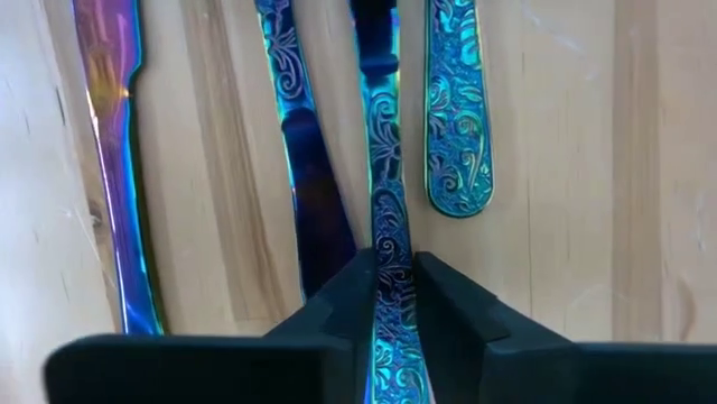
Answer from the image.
### Should the jaws be shifted right to match up with the rainbow spoon at (459, 157)?
yep

### In the wrist-mounted camera's picture, how far above or below the tool's aim does the rainbow spoon at (459, 157) appear? Tell me briefly.
You need 34 mm up.

